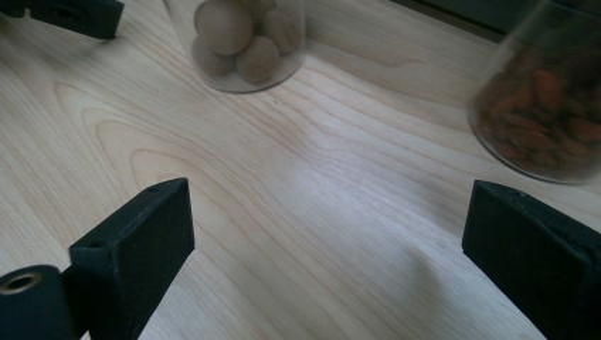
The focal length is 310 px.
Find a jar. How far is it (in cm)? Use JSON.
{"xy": [241, 34], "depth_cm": 13.2}
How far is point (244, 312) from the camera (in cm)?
10.9
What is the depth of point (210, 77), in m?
0.154
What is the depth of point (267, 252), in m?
0.118
